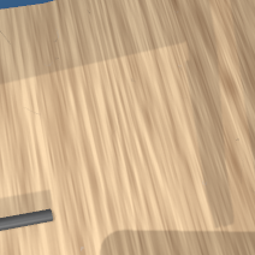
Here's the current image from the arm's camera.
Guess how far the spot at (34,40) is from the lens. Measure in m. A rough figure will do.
about 0.23 meters
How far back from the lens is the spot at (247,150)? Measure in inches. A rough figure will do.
about 9 inches
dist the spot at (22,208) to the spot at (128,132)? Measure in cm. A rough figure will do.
about 5 centimeters
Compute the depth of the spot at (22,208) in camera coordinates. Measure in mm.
about 190 millimeters
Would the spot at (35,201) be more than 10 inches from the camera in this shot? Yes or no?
no
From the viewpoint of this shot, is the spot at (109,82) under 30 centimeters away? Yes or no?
yes
